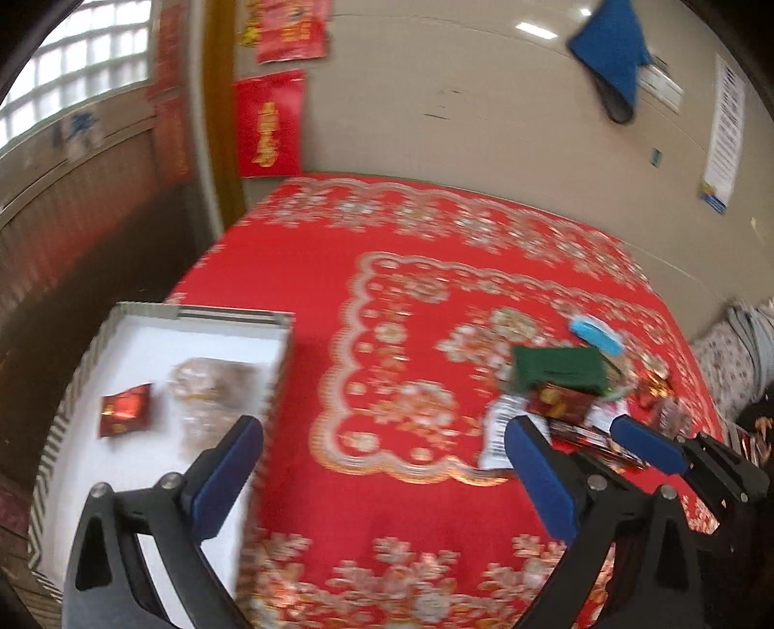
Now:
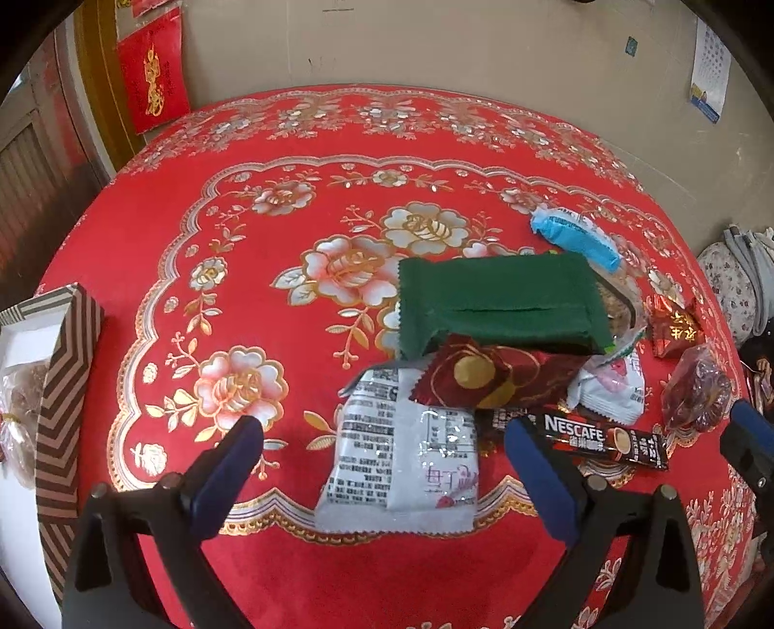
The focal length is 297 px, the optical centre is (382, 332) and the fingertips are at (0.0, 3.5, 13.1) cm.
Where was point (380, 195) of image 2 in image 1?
[486, 299]
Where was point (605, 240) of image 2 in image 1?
[614, 336]
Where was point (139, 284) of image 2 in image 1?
[323, 326]
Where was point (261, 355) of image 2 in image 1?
[439, 386]
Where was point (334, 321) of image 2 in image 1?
[474, 372]
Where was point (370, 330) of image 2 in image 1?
[493, 379]
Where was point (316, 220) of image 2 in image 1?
[453, 312]
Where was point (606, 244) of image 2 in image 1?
[614, 339]
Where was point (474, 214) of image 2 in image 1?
[538, 318]
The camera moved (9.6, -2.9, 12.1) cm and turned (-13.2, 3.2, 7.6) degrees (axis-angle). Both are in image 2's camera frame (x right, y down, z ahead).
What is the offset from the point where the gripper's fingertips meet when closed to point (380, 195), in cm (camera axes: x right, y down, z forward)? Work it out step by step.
Match in image 1: (486, 299)
Lens distortion: too large to triangulate
Estimated depth ≈ 20.5 cm
Right of the camera ≈ -0.2 cm
Down from the camera ≈ -10.2 cm
From the fingertips = (right, down, depth) - fingertips = (-0.2, -10.2, 20.5) - (0.0, 3.5, 13.1) = (-0.2, -13.7, 7.4) cm
If I closed now, would that point be between the fingertips? no
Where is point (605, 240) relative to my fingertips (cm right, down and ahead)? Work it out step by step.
Match in image 1: (614, 336)
Lens distortion: too large to triangulate
Estimated depth ≈ 16.9 cm
Right of the camera ≈ 16.8 cm
Down from the camera ≈ -6.9 cm
From the fingertips = (right, down, depth) - fingertips = (16.8, -6.9, 16.9) - (0.0, 3.5, 13.1) = (16.8, -10.4, 3.8) cm
If I closed now, would that point be between the fingertips? no
